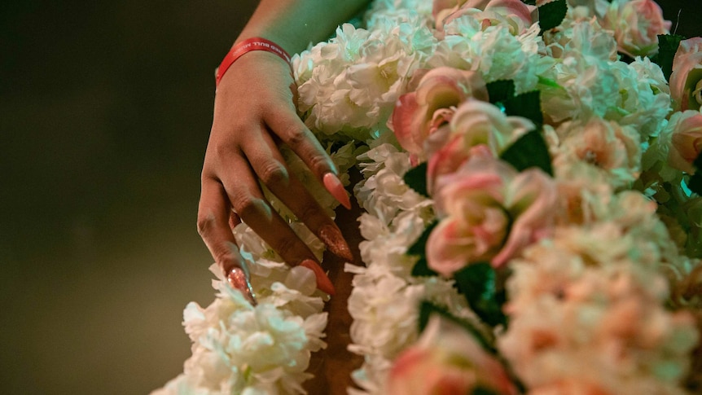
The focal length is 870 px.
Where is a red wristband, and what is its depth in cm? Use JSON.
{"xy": [248, 48], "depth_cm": 70.8}
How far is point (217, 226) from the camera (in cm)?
61.4
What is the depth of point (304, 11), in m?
0.763
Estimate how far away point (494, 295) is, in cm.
43.8
